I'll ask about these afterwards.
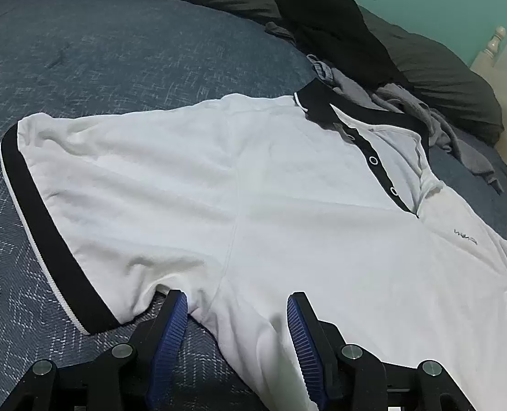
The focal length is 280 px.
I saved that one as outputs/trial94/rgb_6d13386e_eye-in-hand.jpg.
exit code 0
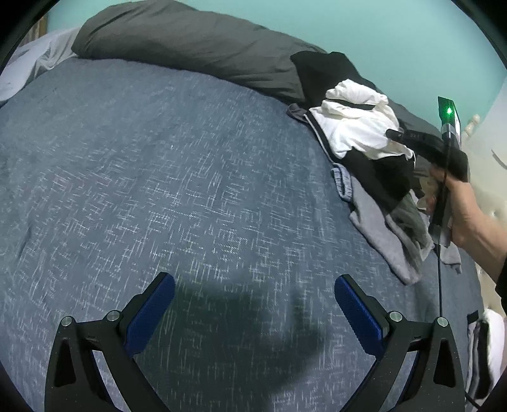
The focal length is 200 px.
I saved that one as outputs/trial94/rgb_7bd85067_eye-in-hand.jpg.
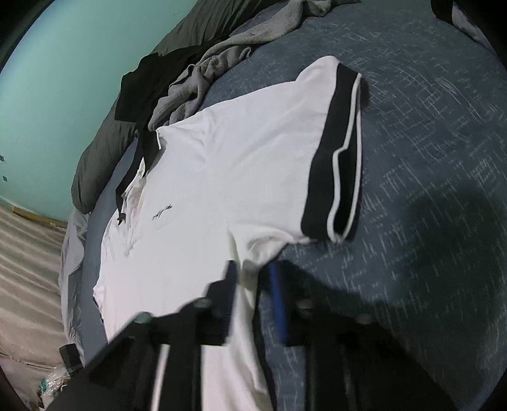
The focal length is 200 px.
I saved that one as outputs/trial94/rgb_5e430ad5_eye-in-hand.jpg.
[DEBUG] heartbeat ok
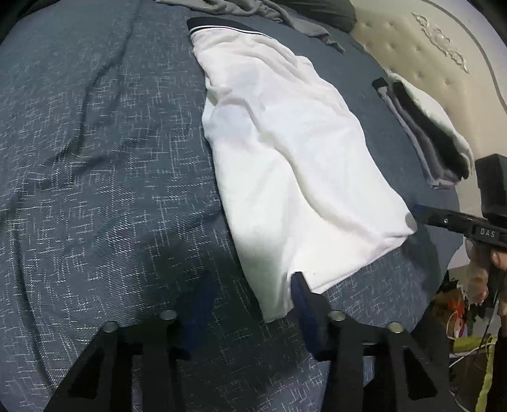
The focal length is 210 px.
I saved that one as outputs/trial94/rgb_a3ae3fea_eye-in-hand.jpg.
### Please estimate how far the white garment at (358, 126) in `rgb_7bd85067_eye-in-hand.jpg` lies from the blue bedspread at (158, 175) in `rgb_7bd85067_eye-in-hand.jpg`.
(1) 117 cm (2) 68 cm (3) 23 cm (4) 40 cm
4

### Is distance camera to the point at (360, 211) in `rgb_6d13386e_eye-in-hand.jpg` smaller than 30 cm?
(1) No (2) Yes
2

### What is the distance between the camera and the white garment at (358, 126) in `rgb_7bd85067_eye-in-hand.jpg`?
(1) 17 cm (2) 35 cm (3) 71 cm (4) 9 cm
2

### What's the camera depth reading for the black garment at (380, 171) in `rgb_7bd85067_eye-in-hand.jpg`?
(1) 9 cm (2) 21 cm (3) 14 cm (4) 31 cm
4

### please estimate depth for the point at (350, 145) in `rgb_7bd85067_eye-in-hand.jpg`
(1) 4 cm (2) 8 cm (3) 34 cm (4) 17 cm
3

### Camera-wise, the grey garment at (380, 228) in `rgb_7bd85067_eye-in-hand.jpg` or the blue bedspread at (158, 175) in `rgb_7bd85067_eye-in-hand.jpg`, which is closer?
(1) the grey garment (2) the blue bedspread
2

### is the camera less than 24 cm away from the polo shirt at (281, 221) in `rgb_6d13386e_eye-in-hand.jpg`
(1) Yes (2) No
1

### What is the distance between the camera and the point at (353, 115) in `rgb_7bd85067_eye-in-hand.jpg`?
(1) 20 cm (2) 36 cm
2

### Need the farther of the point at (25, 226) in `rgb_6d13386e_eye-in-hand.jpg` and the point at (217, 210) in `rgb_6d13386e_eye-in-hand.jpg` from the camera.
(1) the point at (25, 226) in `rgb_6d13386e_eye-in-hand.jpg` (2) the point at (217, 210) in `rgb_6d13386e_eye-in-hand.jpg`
2

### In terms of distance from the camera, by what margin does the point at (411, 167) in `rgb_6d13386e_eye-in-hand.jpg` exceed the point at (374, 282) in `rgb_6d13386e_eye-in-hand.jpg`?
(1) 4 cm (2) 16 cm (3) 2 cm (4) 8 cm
2

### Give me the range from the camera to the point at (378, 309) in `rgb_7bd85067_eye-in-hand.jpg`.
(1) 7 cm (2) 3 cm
1

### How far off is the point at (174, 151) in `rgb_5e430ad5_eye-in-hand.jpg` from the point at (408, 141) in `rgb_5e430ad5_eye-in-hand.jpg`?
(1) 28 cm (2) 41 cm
1

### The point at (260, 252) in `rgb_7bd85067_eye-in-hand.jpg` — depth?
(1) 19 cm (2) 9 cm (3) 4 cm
1

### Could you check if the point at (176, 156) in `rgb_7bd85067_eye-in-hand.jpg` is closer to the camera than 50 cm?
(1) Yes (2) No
1

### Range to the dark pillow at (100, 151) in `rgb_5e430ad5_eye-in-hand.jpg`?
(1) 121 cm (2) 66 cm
2

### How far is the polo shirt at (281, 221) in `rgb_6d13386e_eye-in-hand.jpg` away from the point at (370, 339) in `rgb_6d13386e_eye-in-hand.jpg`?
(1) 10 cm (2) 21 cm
1

